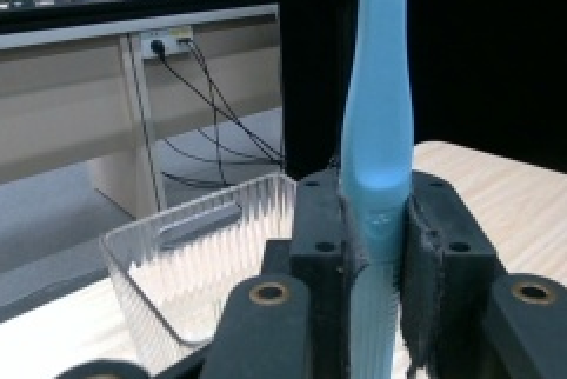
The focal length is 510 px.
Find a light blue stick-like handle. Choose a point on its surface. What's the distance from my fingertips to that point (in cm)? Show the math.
Where the fingertips would meet: at (372, 210), depth ≈ 11.4 cm
Light blue stick-like handle: at (375, 151), depth ≈ 8.7 cm
Ahead = object depth − fingertip depth = 8.7 − 11.4 = -2.7 cm
Right of the fingertips ≈ -0.2 cm
Down from the fingertips ≈ -1.2 cm
Straight-line distance = √(ahead² + right² + down²) = √((-2.7)² + (-0.2)² + (-1.2)²) = 3.0 cm
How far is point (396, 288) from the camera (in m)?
0.09
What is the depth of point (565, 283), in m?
0.39
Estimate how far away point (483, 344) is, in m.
0.07
